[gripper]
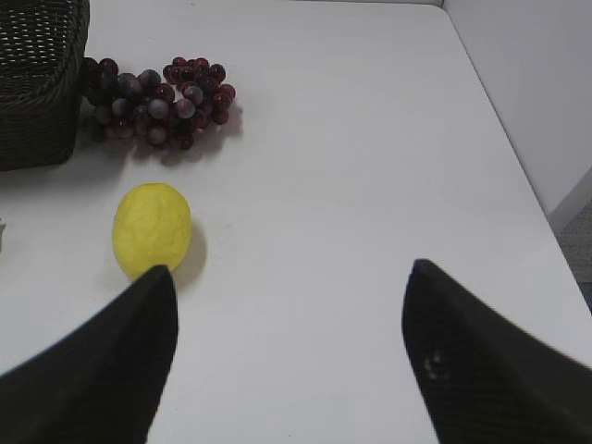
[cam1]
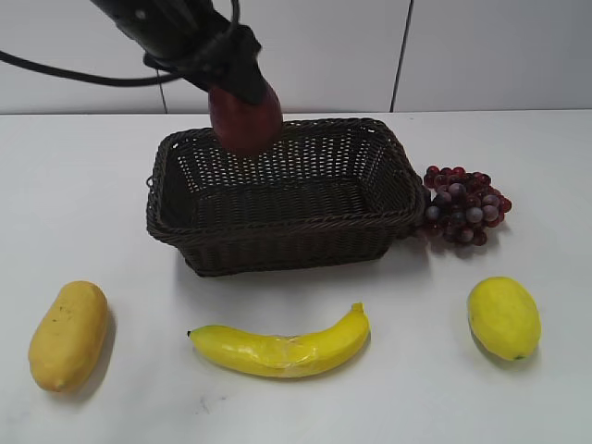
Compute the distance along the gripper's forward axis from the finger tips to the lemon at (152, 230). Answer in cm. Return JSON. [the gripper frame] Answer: {"value_cm": 21.3}
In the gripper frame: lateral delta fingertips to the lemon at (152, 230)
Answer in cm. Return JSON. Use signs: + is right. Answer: {"right_cm": -10.4}
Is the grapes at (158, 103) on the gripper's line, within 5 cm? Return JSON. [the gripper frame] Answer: {"value": false}
